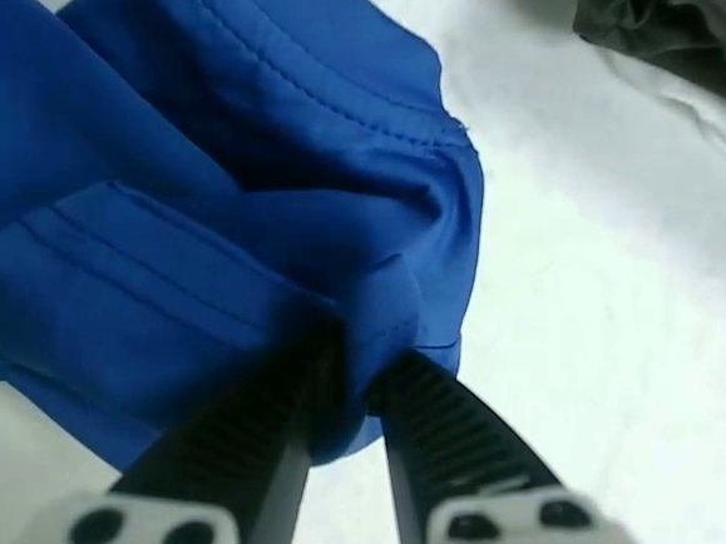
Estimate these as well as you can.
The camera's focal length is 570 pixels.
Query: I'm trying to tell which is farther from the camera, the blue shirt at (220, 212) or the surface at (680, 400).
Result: Checking the blue shirt at (220, 212) against the surface at (680, 400), the farther from the camera turns out to be the surface at (680, 400).
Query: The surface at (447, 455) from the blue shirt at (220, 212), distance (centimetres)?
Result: A string stretched from the surface at (447, 455) to the blue shirt at (220, 212) would measure 7.9 cm.
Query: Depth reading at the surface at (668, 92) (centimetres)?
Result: Along the camera's viewing axis, the surface at (668, 92) is 16.6 cm out.
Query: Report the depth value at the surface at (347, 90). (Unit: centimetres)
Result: The distance from the camera to the surface at (347, 90) is 13.8 cm.
